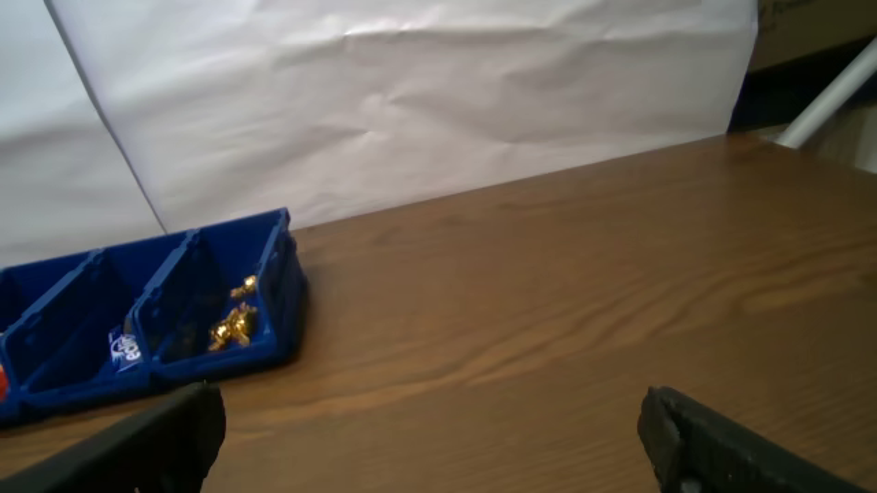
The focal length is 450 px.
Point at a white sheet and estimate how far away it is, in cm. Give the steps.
Pixel: (336, 108)
Opposite edges: (108, 115), (728, 115)
Apparent span = 728 - 108 = 620 px
Physical span ≈ 78.6 cm
Distance from the camera = focal length * physical span / apparent span = 450 * 78.6 / 620 = 57.0 cm
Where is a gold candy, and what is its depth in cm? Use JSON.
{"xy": [236, 327], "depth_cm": 41.1}
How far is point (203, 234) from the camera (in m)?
0.456
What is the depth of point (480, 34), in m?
0.521
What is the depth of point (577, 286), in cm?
40.5
